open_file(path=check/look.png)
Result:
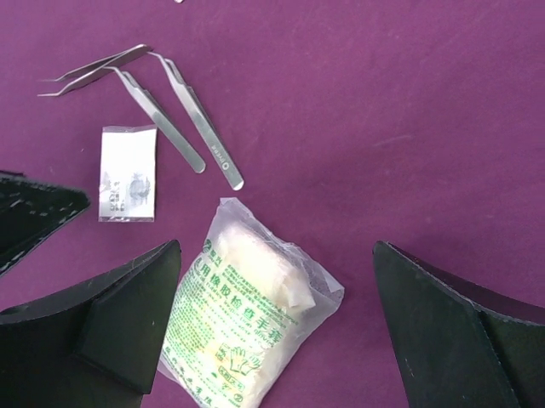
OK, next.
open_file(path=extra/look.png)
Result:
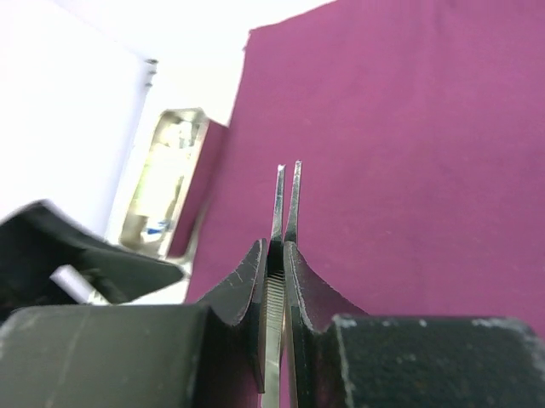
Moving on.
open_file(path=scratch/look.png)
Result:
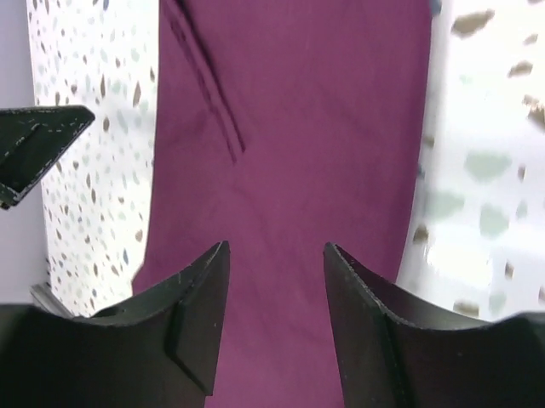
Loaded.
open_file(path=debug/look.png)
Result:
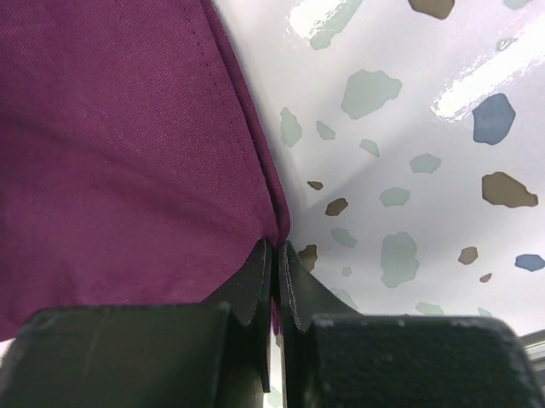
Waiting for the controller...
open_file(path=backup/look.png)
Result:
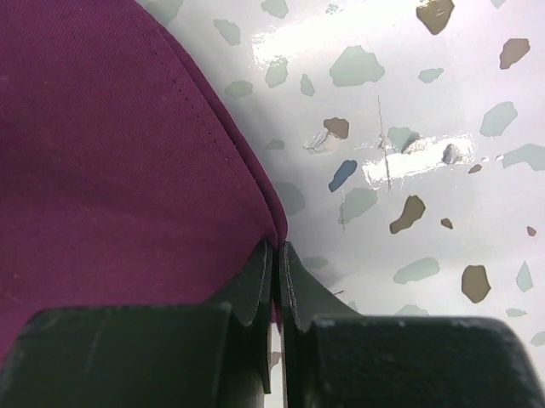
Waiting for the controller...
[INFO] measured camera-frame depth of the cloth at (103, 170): 14.3 centimeters
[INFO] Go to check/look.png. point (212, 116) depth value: 22.3 centimeters
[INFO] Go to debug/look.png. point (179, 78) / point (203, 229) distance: 6.2 centimeters
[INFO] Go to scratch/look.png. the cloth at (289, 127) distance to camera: 25.1 centimeters
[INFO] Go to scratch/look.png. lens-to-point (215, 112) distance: 29.1 centimeters
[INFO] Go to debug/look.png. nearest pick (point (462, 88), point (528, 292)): Point (462, 88)
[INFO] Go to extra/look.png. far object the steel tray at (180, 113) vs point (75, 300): The steel tray at (180, 113)
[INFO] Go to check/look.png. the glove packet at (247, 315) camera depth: 17.8 centimeters
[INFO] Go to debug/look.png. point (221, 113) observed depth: 12.2 centimeters
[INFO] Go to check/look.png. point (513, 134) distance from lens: 15.1 centimeters
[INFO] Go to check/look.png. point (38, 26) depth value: 30.5 centimeters
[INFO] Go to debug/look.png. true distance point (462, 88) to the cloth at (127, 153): 12.4 centimeters
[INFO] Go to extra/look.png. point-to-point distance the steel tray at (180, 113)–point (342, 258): 36.8 centimeters
